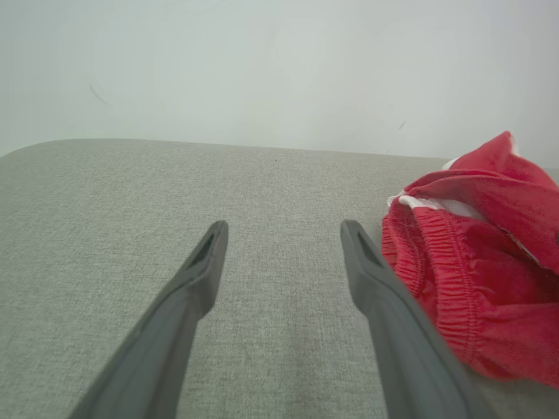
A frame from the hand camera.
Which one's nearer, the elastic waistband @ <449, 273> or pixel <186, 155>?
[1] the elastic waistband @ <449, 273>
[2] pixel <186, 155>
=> 1
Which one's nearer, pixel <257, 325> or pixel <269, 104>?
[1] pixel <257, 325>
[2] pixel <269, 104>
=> 1
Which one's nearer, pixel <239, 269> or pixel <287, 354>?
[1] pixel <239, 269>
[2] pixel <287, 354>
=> 2
